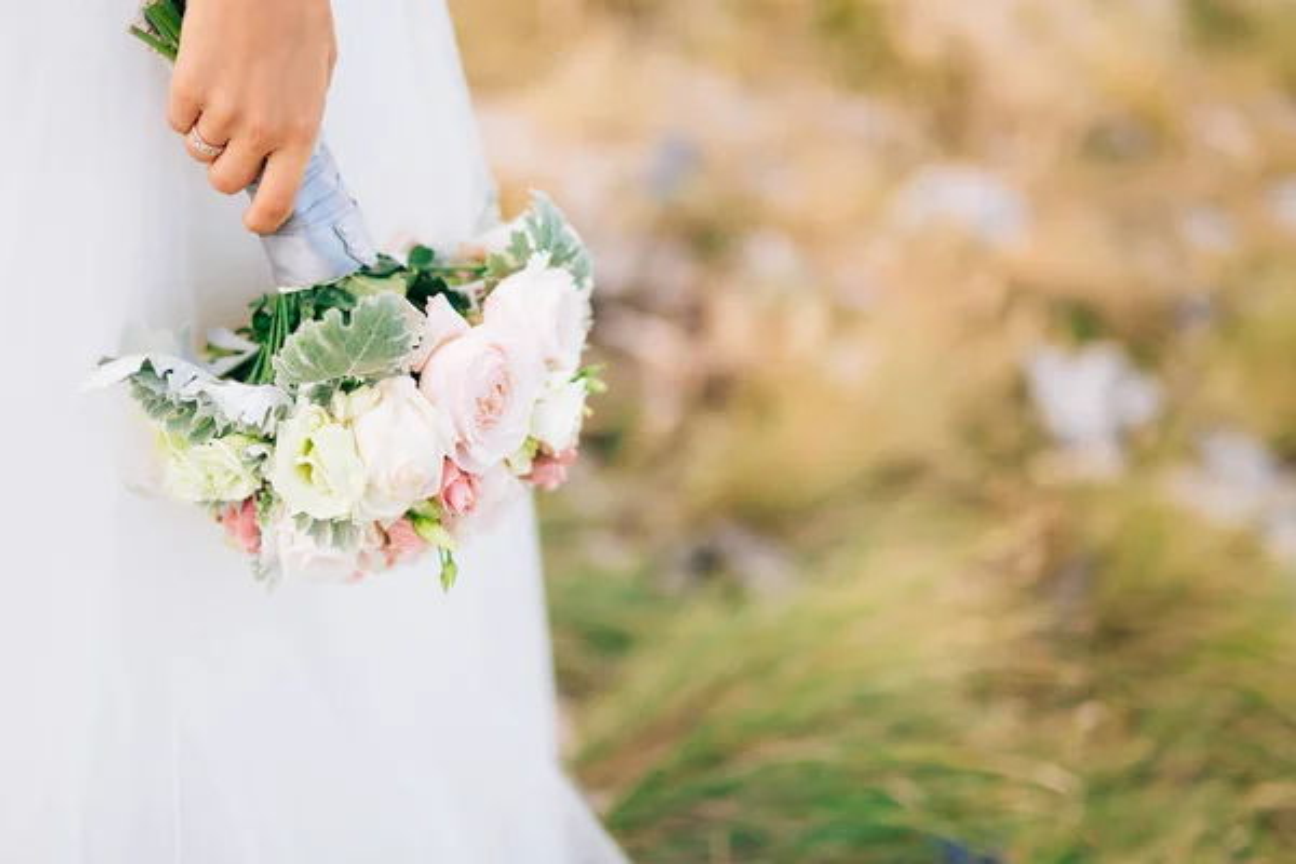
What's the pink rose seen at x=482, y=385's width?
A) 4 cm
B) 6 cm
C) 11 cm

B)

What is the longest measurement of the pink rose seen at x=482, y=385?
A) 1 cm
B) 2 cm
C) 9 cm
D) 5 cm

C)

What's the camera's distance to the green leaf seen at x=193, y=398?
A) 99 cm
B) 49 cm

A)

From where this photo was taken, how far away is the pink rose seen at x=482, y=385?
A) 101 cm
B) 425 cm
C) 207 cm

A)

